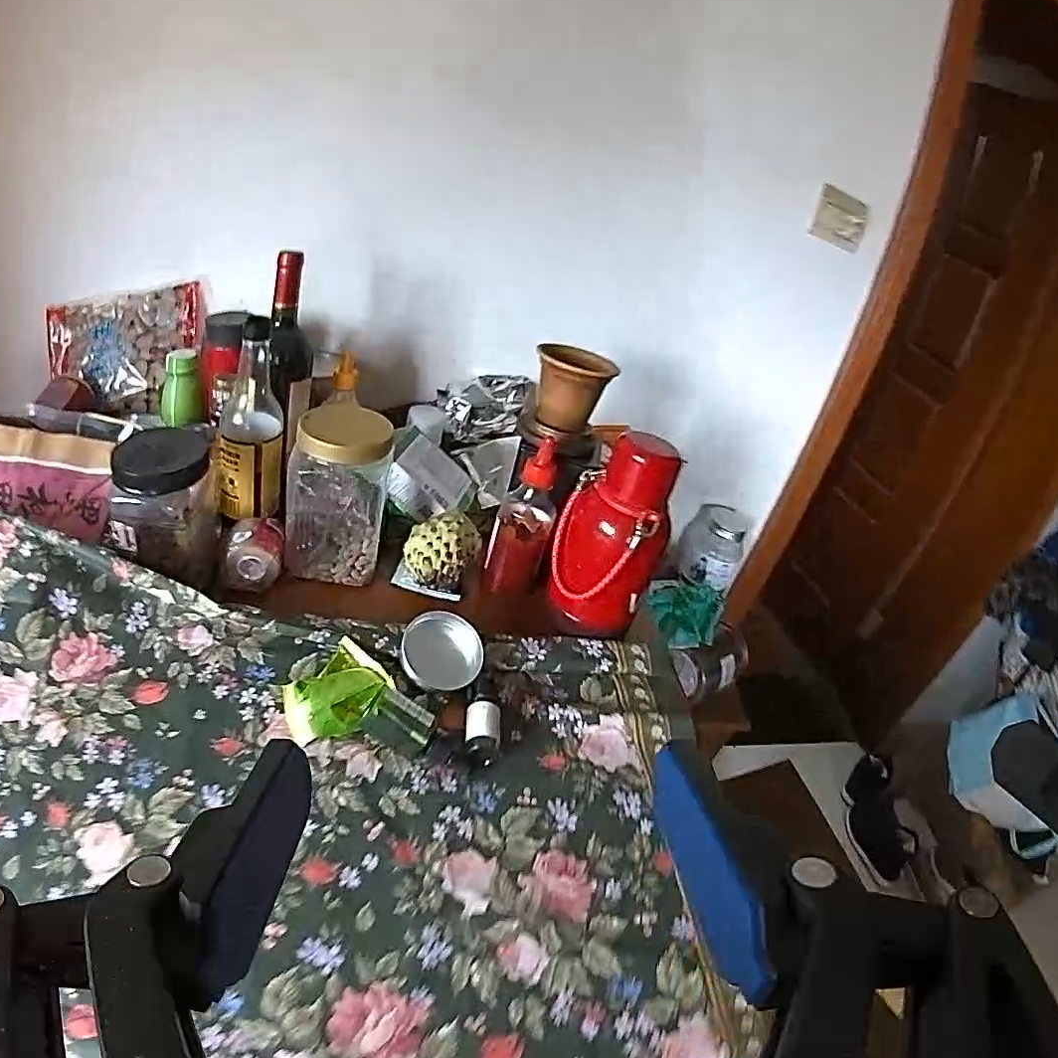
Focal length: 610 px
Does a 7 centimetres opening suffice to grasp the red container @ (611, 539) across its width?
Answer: Nope
